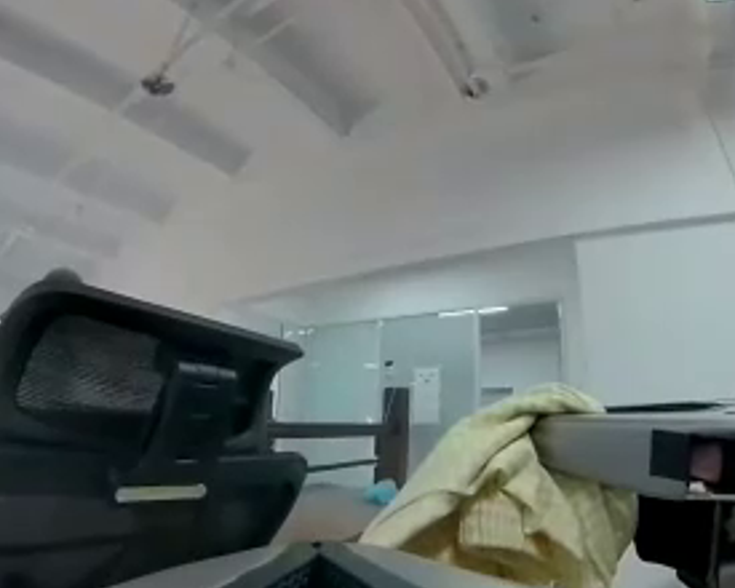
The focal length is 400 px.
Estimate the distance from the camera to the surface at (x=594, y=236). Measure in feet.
Approx. 8.1 feet.
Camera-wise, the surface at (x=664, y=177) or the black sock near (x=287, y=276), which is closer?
Not in this picture.
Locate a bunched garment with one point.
(x=501, y=493)
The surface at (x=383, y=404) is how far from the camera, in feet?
Approx. 9.5 feet.
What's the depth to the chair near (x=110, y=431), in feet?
Approx. 1.0 feet.
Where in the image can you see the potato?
Potato not found.
